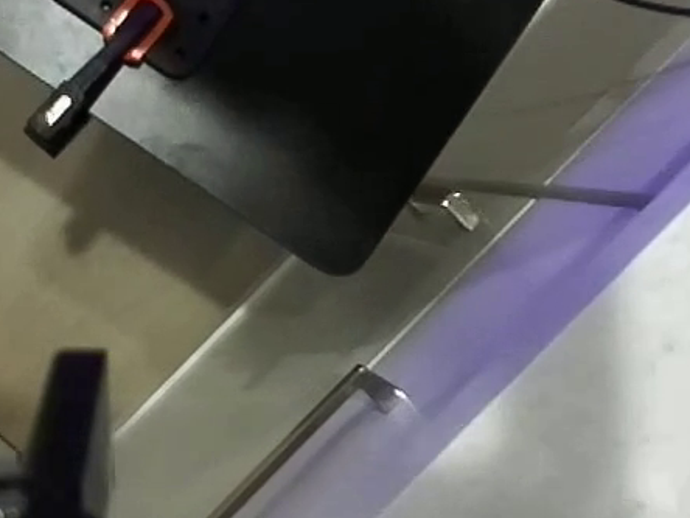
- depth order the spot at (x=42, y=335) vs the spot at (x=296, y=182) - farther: the spot at (x=42, y=335)
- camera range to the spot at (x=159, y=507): 0.89 meters
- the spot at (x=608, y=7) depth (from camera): 1.07 meters
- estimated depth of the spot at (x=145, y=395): 1.43 meters
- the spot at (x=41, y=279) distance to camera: 1.40 meters
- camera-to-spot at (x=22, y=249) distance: 1.39 meters
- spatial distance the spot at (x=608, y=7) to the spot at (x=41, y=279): 0.74 meters
